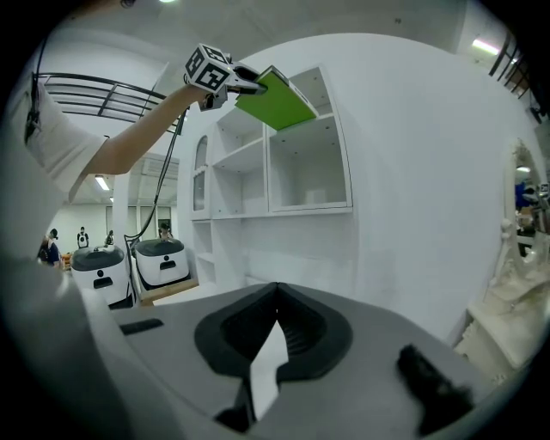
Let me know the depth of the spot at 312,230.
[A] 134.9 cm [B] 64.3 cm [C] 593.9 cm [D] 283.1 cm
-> B
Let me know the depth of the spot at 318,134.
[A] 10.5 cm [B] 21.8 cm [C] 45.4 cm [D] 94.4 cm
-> C
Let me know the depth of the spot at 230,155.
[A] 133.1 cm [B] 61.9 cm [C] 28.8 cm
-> B
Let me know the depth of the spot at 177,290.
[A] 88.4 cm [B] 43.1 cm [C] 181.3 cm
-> A
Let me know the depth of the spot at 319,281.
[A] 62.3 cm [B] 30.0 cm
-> A
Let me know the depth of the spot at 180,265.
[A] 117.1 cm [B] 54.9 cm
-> A
